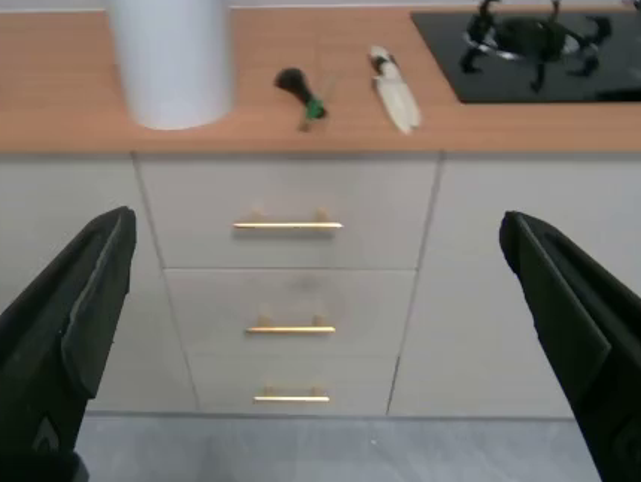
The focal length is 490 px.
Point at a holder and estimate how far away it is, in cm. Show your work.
Position in the image: (166, 44)
Edge pixels: (116, 52), (230, 40)
Size in pixels = sqrt((230 - 116)^2 + (52 - 40)^2) = 115 px
Physical size: about 12.9 cm
Depth = focal length * physical size / size in pixels = 490 * 12.9 / 115 = 55.0 cm
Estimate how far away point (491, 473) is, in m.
0.987
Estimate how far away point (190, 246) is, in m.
0.688
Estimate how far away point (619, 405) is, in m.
0.081
